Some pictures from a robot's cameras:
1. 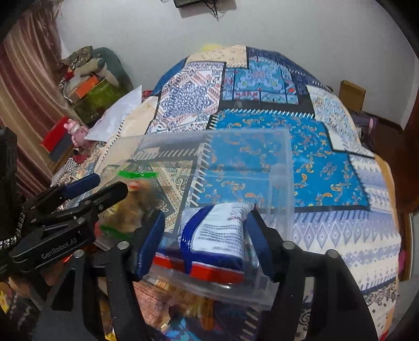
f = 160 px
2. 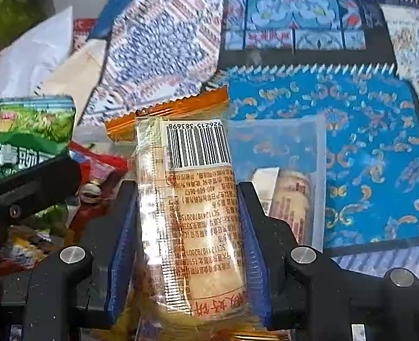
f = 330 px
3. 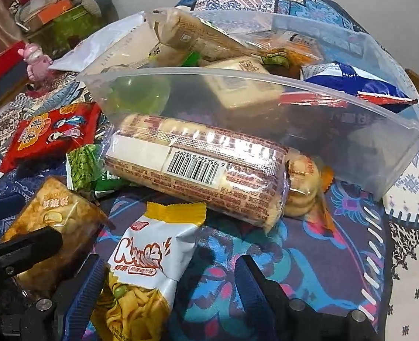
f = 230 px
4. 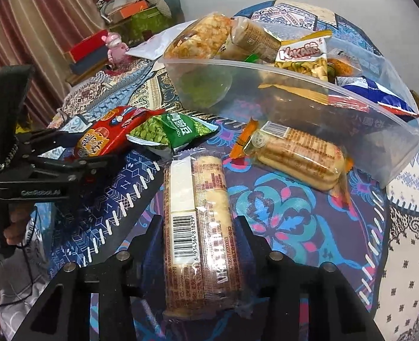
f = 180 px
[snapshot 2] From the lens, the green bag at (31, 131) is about 133mm away.
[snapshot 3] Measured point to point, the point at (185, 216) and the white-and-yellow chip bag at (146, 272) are 32mm apart.
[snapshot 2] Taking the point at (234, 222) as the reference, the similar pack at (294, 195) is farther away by 68mm.
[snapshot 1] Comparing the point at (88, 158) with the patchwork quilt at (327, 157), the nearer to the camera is the patchwork quilt at (327, 157).
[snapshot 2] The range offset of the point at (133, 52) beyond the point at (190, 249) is 341mm.
